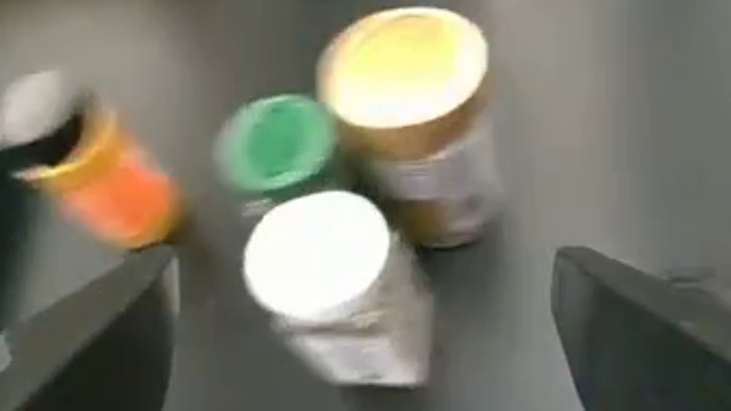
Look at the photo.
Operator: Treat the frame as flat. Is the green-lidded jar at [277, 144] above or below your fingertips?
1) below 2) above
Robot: 2)
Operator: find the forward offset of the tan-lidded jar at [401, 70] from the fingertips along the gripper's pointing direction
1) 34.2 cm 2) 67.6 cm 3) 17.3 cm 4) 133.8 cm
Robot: 3)
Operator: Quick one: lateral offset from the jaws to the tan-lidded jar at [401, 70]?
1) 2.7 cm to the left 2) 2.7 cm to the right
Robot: 2)
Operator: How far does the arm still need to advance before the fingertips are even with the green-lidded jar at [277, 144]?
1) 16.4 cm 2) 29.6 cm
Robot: 1)
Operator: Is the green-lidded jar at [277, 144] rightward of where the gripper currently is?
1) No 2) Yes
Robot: 1)
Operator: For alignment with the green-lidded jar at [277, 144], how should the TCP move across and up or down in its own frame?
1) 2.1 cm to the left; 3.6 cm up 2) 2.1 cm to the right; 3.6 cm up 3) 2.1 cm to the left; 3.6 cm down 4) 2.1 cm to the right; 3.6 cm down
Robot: 3)
